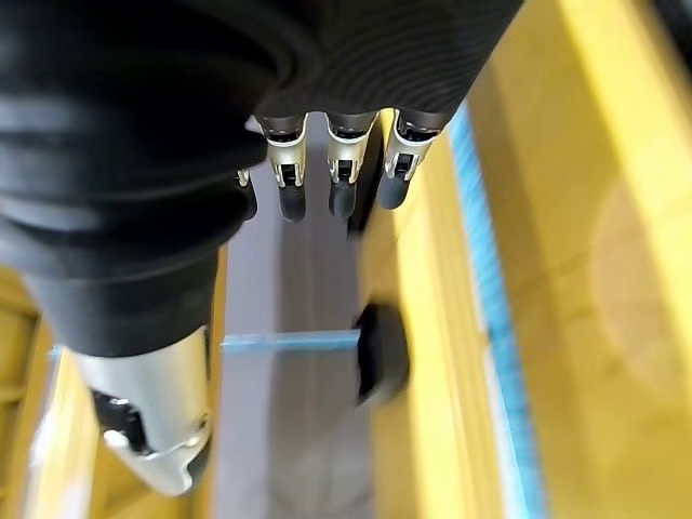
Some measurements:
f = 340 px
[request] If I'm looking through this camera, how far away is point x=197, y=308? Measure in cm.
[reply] 6.8 centimetres
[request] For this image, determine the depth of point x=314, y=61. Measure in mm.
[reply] 65 millimetres
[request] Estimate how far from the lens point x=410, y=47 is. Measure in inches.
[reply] 2.7 inches
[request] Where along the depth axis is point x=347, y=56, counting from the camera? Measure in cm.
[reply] 6.7 centimetres
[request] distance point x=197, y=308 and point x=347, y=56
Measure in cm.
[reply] 5.8 centimetres
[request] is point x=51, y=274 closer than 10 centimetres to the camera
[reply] Yes
